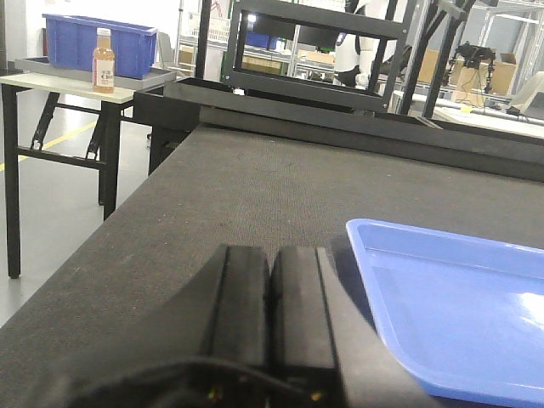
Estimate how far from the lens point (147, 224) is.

18.5 in.

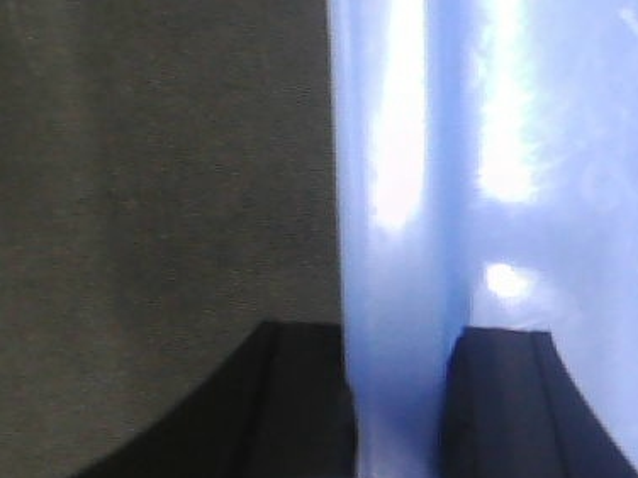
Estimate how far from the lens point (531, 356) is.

4.0 in.

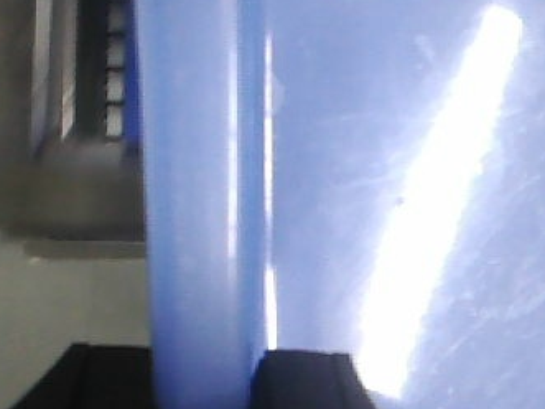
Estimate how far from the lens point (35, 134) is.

10.2 in.

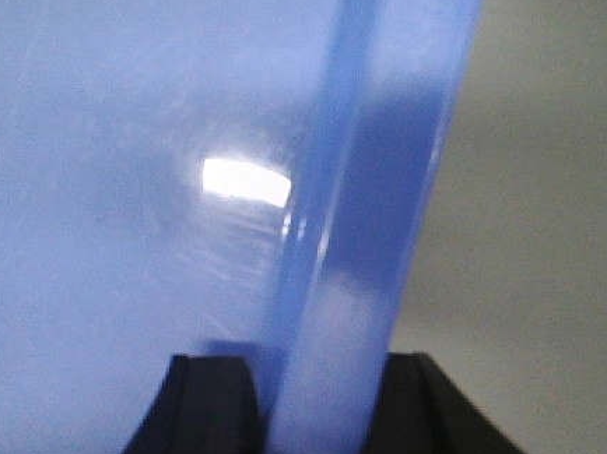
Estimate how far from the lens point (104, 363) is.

6.0 in.

